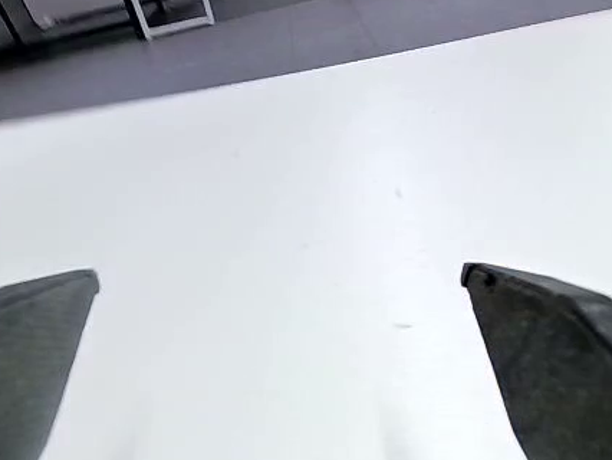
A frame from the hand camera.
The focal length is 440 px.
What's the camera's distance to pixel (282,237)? 24.3 centimetres.
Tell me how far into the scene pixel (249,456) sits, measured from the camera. 15.4 centimetres.
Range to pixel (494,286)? 8.8 centimetres.
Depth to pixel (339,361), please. 17.7 centimetres.
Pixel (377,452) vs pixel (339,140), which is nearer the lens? Pixel (377,452).
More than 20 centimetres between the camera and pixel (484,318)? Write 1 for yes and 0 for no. 0
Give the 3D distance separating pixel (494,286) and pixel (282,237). 16.3 centimetres.
